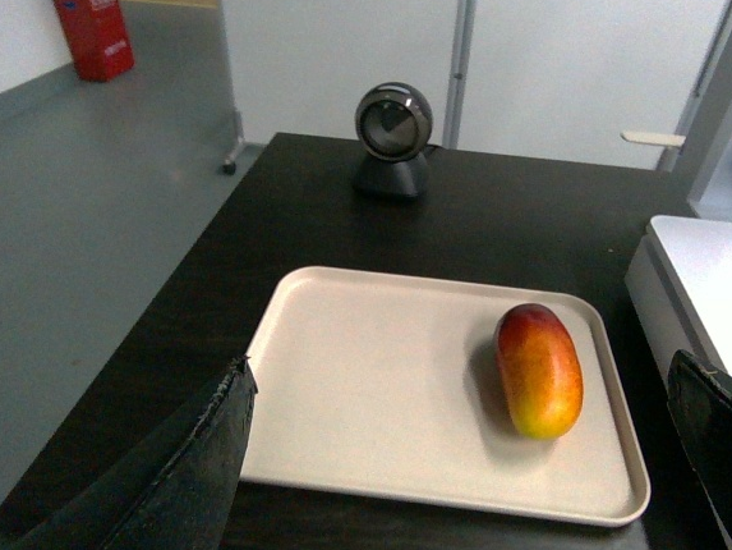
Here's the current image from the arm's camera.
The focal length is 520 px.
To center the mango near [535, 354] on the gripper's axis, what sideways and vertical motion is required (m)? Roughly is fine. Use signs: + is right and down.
(0.08, 0.19)
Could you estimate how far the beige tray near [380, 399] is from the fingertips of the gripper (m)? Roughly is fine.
0.32
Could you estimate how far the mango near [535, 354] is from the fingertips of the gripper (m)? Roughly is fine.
0.30
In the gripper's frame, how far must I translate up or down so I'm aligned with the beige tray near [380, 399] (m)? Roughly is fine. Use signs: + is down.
0.23
